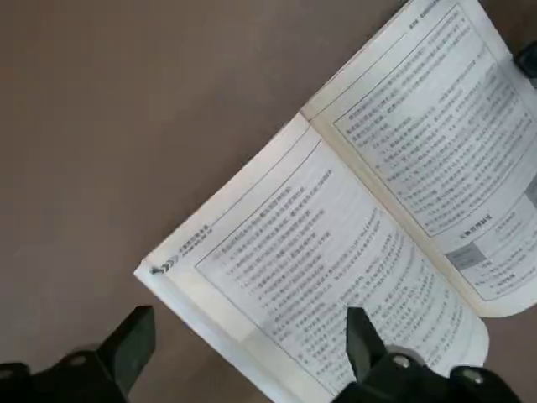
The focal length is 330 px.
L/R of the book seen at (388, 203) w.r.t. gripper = right
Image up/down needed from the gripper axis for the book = up
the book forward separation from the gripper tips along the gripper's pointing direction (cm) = 9.7
